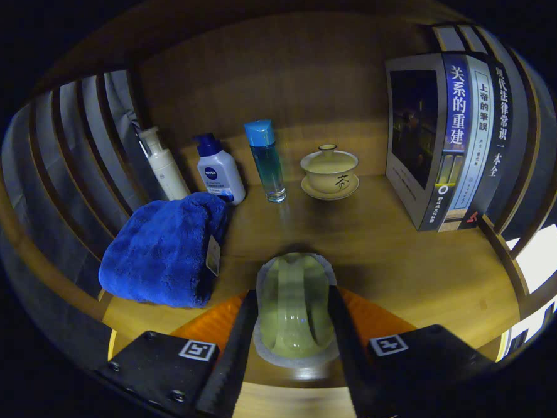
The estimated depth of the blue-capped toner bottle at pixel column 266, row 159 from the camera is 30 cm.
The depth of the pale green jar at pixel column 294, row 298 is 13 cm.
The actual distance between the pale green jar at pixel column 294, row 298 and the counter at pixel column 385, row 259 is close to 14 cm.
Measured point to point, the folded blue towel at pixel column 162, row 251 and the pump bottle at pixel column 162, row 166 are 21 cm apart.
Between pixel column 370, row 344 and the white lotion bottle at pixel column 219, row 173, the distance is 32 cm.
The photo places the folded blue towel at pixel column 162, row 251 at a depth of 21 cm.
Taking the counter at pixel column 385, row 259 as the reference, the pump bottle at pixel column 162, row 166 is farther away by 12 cm.
